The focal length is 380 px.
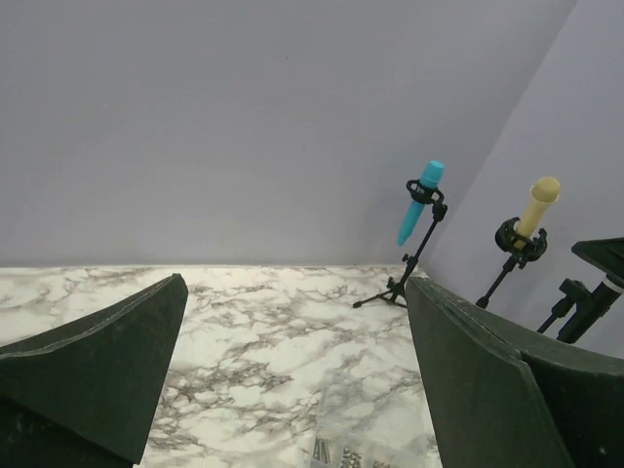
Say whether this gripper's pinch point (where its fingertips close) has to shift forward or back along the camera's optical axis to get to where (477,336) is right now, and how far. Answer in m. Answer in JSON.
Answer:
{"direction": "back", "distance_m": 0.061}

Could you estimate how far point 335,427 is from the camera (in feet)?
2.202

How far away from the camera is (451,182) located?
3.479 feet

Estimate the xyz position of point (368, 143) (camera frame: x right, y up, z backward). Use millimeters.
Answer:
(124, 220, -883)

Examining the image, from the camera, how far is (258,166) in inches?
32.18

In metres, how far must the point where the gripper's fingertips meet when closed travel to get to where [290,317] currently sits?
0.732

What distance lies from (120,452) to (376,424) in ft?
2.270

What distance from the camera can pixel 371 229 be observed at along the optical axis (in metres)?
1.059

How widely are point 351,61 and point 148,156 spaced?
43.5cm

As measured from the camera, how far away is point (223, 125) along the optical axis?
0.736 m

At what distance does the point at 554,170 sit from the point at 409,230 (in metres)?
0.361

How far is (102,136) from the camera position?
0.670 metres

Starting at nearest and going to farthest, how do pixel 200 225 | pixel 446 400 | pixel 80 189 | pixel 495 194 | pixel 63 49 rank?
pixel 446 400
pixel 63 49
pixel 80 189
pixel 200 225
pixel 495 194

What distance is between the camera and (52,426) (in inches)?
2.87

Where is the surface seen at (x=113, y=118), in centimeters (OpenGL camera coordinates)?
(-35.1, 21.0, -66.0)

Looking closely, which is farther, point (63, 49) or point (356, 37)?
point (356, 37)

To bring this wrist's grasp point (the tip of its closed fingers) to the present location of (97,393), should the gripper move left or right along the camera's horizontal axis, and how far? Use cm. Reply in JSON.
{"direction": "left", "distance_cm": 4.4}

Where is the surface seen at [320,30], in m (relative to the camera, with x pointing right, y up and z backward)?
(0.010, 0.382, -0.696)

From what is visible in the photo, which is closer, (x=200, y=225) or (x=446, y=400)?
(x=446, y=400)

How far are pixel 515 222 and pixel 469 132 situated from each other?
0.895 feet

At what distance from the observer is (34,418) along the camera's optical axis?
6.8 cm

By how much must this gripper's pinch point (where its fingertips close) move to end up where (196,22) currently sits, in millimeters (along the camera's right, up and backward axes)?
(-188, 373, -471)

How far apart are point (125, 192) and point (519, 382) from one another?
80.1 centimetres

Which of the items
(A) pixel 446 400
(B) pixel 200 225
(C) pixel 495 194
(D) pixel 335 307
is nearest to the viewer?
(A) pixel 446 400

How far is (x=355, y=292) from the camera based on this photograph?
3.310 feet

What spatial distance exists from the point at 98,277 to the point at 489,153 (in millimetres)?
1011
